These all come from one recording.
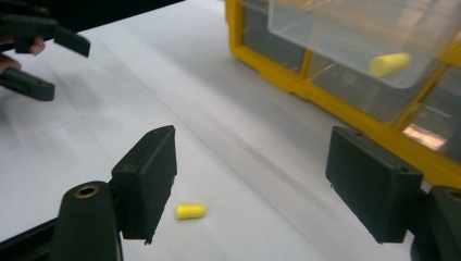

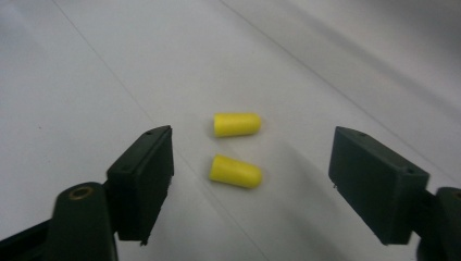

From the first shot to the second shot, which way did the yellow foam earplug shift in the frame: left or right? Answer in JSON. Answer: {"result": "left"}
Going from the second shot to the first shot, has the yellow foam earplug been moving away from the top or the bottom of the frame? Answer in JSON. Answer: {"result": "the bottom"}
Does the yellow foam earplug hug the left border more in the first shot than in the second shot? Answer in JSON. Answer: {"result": "no"}
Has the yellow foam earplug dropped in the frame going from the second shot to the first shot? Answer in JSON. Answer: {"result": "no"}
